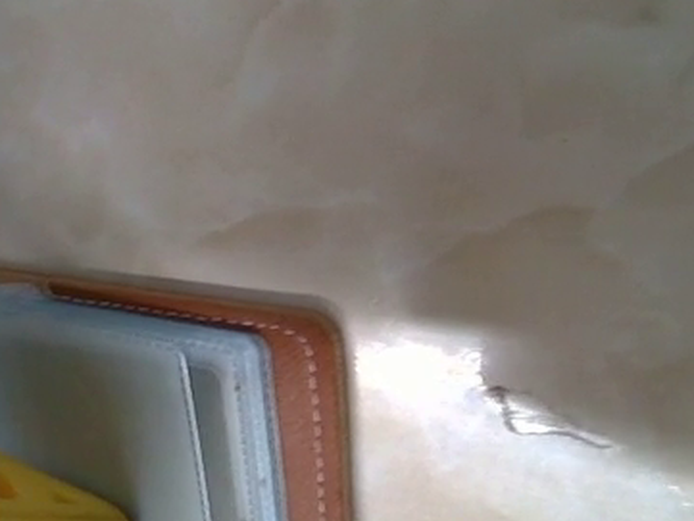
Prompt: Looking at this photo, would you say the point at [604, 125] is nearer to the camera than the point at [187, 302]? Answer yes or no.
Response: Yes

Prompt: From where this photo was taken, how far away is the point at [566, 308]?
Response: 10.2 cm

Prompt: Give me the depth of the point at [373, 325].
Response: 11.5 cm

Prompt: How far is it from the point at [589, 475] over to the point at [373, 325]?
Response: 3.7 cm

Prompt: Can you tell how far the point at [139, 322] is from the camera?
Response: 12.7 cm

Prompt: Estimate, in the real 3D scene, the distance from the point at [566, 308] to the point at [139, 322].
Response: 6.9 cm

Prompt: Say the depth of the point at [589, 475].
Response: 10.9 cm

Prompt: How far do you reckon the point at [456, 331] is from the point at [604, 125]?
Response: 3.4 cm

